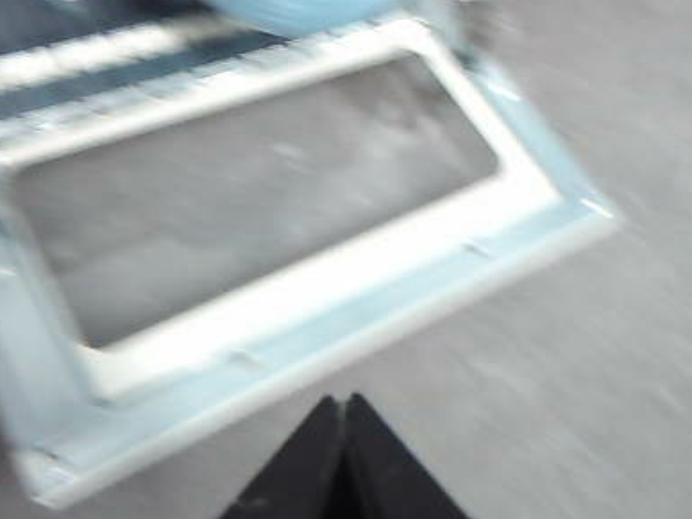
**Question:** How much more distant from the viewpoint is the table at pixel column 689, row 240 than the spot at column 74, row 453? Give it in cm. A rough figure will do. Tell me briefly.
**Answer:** About 18 cm.

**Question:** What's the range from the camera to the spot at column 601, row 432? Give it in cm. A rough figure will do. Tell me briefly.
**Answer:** 39 cm from the camera.

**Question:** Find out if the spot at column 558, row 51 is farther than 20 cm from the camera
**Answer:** Yes

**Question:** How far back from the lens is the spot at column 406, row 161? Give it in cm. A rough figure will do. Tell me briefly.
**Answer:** Depth: 44 cm.

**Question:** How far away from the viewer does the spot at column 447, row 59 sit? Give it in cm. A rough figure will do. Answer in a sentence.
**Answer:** I'd estimate 49 cm.

